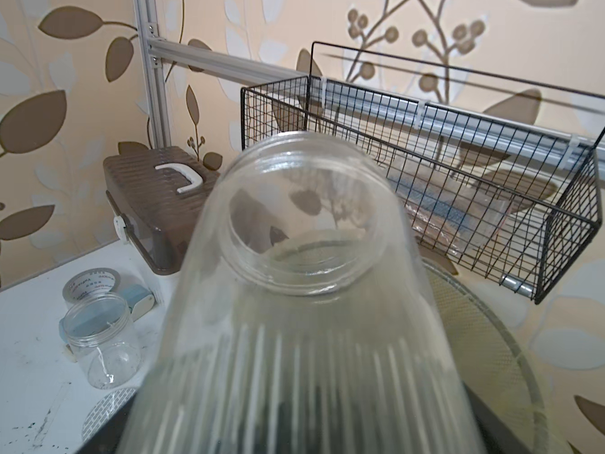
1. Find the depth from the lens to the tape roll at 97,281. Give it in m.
0.638 m
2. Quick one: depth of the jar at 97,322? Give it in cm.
49.0 cm
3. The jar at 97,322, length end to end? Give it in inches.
5.6 in
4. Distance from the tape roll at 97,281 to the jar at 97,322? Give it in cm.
18.1 cm
